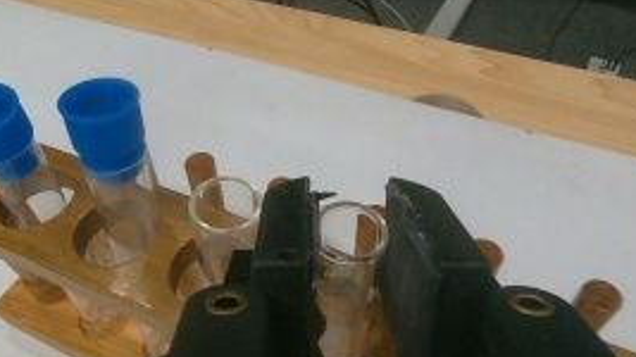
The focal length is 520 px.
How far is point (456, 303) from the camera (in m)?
0.073
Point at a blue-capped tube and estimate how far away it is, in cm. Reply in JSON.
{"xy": [98, 103], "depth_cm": 11.0}
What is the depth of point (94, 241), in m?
0.139
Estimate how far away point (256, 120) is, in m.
0.289
